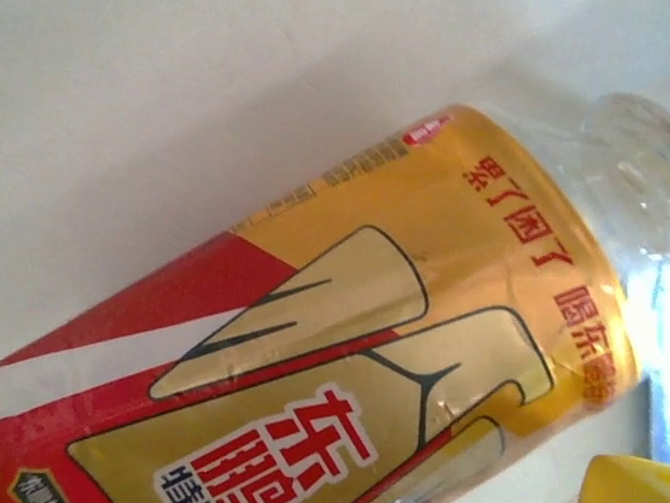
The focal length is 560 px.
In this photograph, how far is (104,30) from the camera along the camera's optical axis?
11.5 cm

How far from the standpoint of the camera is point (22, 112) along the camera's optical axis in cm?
11.8

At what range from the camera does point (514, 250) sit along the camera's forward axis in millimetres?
77

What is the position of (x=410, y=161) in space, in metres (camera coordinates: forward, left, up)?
(0.084, -0.011, 0.013)

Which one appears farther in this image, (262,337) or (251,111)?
(251,111)

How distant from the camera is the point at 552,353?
78 millimetres

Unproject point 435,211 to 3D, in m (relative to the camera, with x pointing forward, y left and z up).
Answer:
(0.080, -0.014, 0.006)

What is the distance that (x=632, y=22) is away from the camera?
4.78 inches

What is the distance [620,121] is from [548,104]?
15 mm

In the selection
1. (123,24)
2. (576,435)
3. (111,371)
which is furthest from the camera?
(576,435)

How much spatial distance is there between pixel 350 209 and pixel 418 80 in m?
0.052

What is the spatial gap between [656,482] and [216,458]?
6.2 cm

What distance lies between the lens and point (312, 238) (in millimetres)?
81

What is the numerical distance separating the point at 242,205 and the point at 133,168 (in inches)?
1.00

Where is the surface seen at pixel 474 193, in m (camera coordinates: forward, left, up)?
(0.080, -0.019, 0.008)

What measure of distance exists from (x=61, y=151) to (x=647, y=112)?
12.3cm

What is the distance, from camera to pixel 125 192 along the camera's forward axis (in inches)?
4.84

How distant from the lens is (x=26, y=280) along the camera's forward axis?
0.413 ft

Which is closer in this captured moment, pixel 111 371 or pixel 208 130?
pixel 111 371

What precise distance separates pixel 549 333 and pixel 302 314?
0.034 m

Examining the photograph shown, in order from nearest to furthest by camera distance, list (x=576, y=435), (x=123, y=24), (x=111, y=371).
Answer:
(x=111, y=371) < (x=123, y=24) < (x=576, y=435)

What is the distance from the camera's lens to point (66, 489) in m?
0.070
